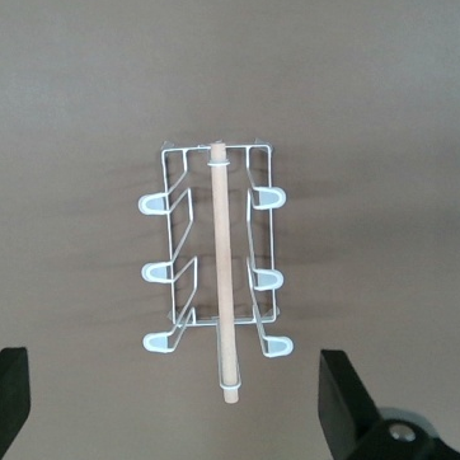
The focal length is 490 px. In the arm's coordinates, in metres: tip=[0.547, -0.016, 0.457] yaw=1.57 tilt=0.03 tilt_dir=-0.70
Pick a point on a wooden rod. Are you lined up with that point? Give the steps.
Wooden rod: at (219, 162)
Where the gripper would land: (204, 201)
Error right in the picture ≈ 0.017 m
Error up in the picture ≈ 0.058 m
Picture right, in the arm's axes = (cos(yaw), sin(yaw)) = (cos(1.57), sin(1.57)) = (0.001, 1.000)
Picture up, in the arm's axes = (-sin(yaw), cos(yaw)) = (-1.000, 0.001)
Move = error right * picture right + error up * picture up = 0.017 * (0.001, 1.000) + 0.058 * (-1.000, 0.001) = (-0.058, 0.017) m
New position = tip + move = (0.547, -0.016) + (-0.058, 0.017) = (0.489, 0.001) m
Length of the move = sqrt((-0.058)^2 + 0.017^2) = 0.060 m
Lined up (within 0.02 m)? 0.060 >= 0.02, so no
